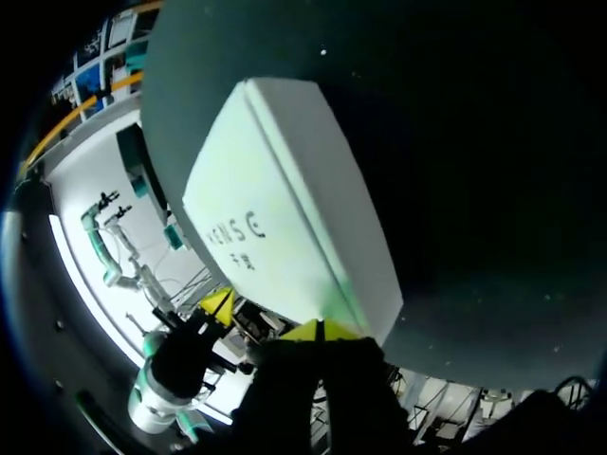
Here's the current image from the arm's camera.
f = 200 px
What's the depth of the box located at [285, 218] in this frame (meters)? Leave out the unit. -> 0.080
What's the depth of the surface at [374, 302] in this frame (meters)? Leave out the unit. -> 0.094
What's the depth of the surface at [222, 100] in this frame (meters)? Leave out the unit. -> 0.115
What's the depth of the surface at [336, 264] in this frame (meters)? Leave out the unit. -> 0.080
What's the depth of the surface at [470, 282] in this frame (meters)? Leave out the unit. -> 0.081
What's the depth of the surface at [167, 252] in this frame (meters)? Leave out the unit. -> 2.352
